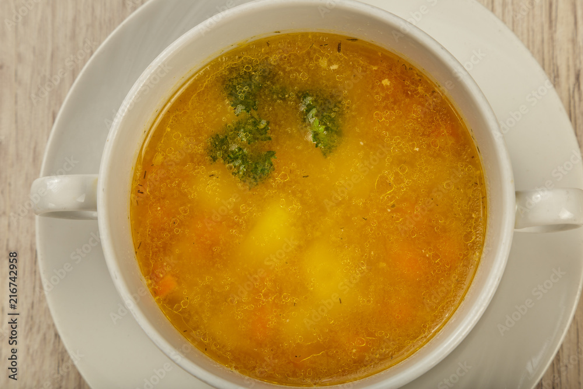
In camera coordinates, the vegetable soup has a depth of 21 cm.
A grasp on the vegetable soup requires a jaw opening of about 11 cm.
The physical width of the bowl handle at (66, 196) comes out to 1 cm.
